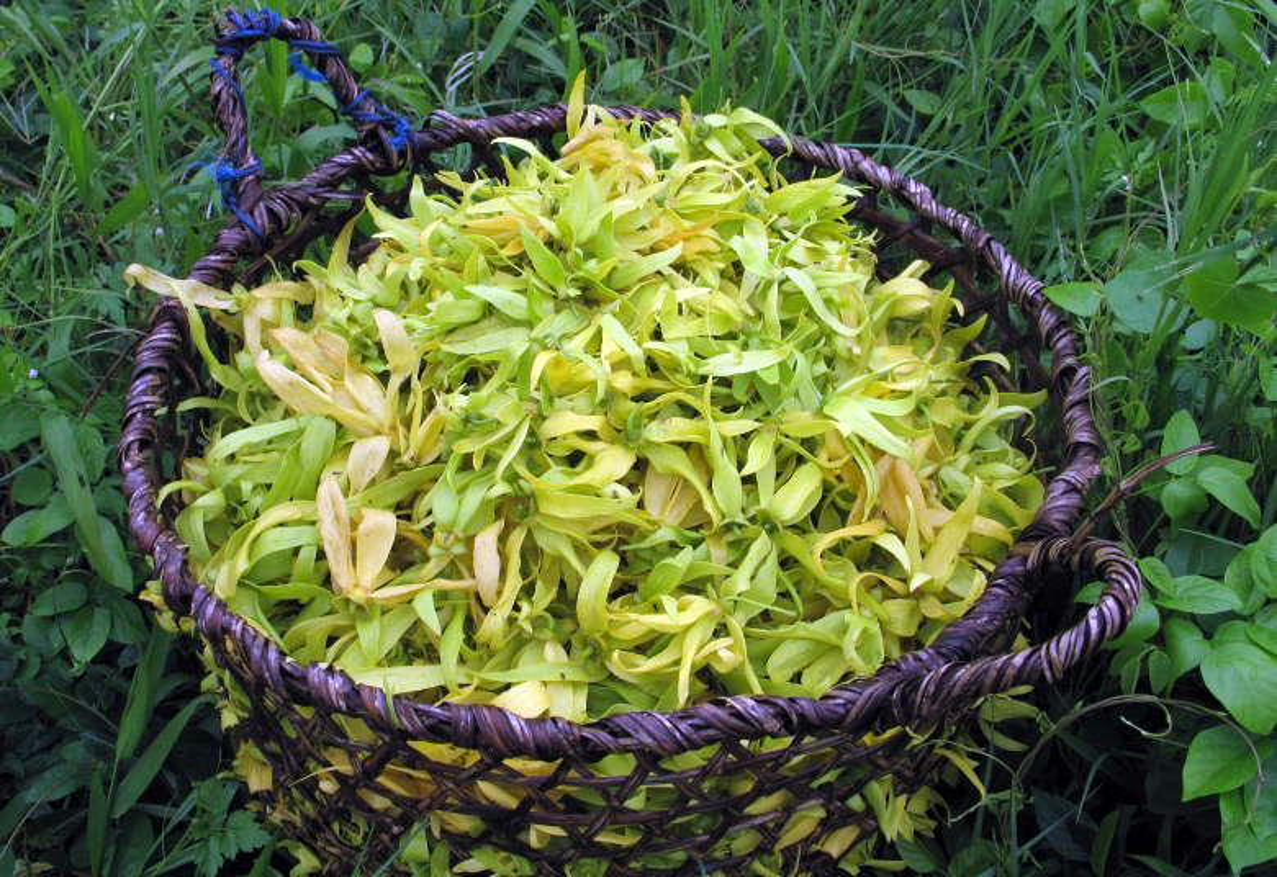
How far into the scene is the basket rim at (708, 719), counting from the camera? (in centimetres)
Roughly 69.1 centimetres.

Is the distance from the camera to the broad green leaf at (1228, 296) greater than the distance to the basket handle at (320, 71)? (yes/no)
No.

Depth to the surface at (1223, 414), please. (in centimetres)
Roughly 86.7 centimetres.

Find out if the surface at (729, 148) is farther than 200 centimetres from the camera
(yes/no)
No.

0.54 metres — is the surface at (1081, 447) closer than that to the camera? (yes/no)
No.

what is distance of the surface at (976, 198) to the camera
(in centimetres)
Roughly 109.4 centimetres.

